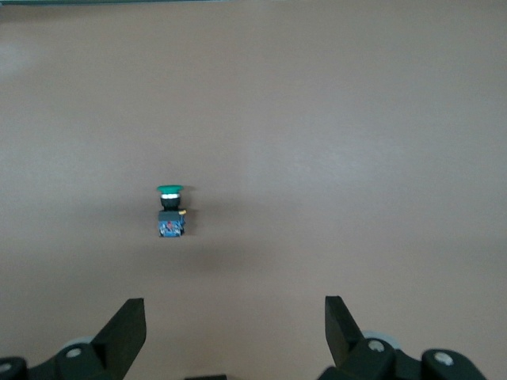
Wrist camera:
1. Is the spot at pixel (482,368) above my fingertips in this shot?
no
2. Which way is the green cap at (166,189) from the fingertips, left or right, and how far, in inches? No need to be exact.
left: 5
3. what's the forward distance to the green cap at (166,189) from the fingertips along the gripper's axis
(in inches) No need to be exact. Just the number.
12
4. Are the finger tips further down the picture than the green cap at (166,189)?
yes
